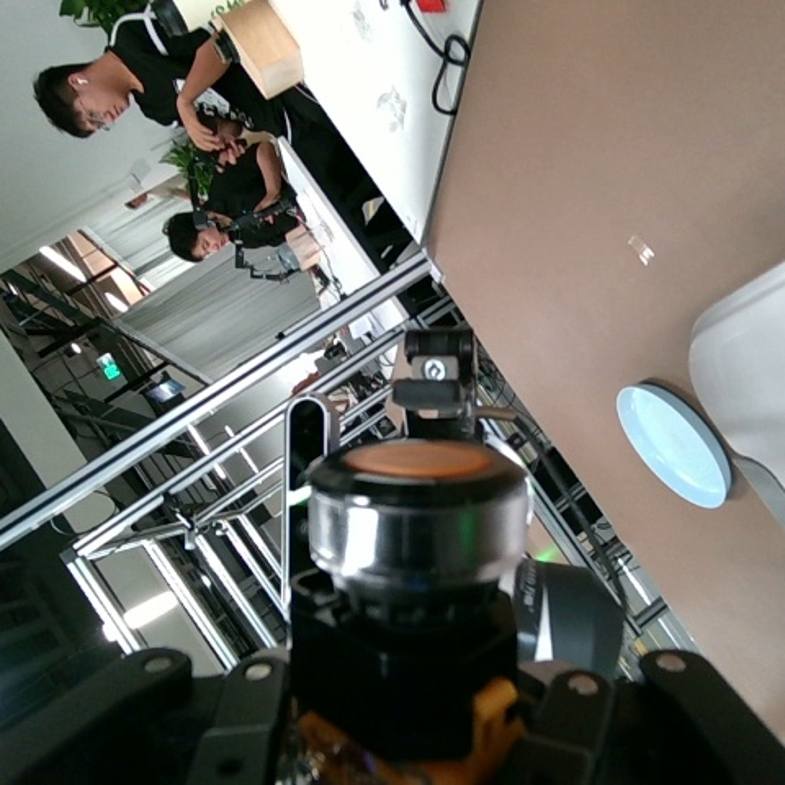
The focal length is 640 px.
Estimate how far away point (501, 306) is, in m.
1.08
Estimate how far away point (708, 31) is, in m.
0.41
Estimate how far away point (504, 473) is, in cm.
11.5
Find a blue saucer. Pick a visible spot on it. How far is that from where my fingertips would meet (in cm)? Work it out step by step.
Where the fingertips would meet: pixel (407, 625), depth ≈ 16.4 cm
Blue saucer: pixel (668, 434), depth ≈ 78.6 cm
Forward = object depth - fingertip depth = 78.6 - 16.4 = 62.2 cm
Right of the fingertips ≈ 28.3 cm
Down from the fingertips ≈ -1.1 cm
Total distance = sqrt(forward^2 + right^2 + down^2) = sqrt(62.2^2 + 28.3^2 + (-1.1)^2) = 68.3 cm
